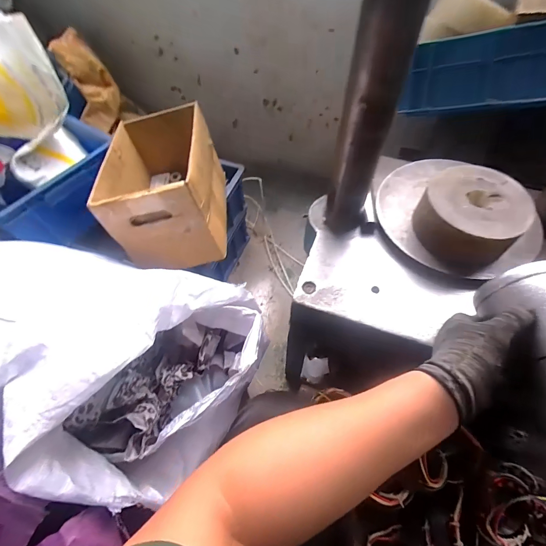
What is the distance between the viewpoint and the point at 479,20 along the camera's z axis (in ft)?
1.987

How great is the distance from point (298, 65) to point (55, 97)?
64.6cm

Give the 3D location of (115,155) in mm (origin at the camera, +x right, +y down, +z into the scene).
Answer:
(-332, -248, 681)

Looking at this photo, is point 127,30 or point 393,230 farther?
point 127,30

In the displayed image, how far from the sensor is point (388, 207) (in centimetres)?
56.1

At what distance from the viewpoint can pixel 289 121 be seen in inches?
43.40

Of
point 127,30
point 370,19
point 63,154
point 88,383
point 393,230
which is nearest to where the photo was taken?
point 370,19

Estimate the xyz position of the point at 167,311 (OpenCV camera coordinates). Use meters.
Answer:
(-0.165, 0.060, 0.506)

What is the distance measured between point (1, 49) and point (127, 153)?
257 millimetres

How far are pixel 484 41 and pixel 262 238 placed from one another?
72.8cm

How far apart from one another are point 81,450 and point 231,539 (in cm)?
30.0

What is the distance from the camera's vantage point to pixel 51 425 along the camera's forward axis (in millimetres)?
360

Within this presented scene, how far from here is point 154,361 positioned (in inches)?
24.07

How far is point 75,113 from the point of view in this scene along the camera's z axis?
91.4cm

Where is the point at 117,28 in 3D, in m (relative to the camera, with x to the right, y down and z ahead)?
(-0.504, -0.795, 1.051)

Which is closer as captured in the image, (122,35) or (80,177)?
(80,177)

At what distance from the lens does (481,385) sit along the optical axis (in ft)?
1.037

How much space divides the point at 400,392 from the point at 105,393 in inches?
16.98

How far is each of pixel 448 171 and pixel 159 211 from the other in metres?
0.490

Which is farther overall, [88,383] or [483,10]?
[483,10]

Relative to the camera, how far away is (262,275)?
3.351 ft

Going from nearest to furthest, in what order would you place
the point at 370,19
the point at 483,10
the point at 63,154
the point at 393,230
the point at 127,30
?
1. the point at 370,19
2. the point at 393,230
3. the point at 483,10
4. the point at 63,154
5. the point at 127,30

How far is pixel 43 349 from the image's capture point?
384mm
